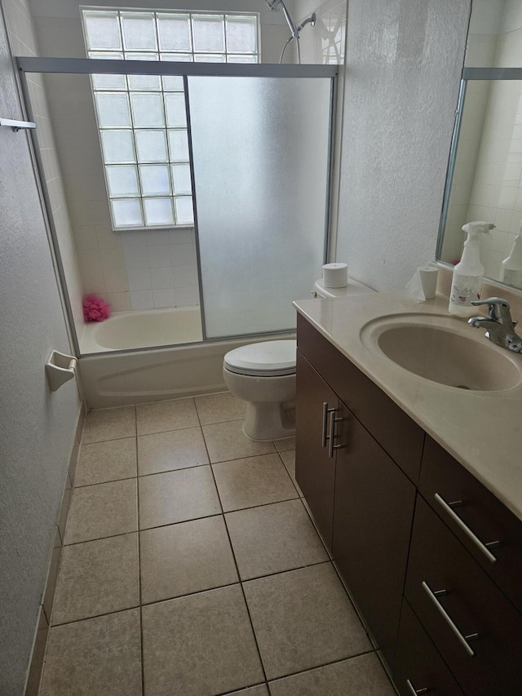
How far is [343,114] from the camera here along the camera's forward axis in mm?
2342

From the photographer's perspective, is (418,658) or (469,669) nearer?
(469,669)

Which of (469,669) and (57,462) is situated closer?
(469,669)

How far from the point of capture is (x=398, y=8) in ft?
5.68

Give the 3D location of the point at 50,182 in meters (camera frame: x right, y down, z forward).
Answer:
(-1.22, -0.96, 2.56)

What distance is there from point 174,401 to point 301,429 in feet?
4.09

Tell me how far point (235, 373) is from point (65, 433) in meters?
0.83

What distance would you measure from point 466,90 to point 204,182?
1354 mm

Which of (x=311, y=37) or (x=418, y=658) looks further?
(x=311, y=37)

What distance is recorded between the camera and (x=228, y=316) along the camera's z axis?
2727 millimetres

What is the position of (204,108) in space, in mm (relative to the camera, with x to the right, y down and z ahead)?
(-289, -1222, 2260)

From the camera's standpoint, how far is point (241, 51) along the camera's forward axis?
3.08 meters

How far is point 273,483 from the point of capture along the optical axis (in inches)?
80.0

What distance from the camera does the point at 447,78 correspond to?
152 cm

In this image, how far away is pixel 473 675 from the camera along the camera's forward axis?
2.73ft

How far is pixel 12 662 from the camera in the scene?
1098 mm

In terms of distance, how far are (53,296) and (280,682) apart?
1.83 metres

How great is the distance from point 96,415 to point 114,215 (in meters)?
1.51

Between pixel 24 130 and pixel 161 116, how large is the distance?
4.38 ft

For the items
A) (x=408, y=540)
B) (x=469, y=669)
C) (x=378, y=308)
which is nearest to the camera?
(x=469, y=669)

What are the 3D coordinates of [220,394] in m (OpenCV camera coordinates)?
(-0.26, 0.30, 2.83)

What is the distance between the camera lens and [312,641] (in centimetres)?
136

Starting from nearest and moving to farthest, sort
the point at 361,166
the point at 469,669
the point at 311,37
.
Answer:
the point at 469,669
the point at 361,166
the point at 311,37
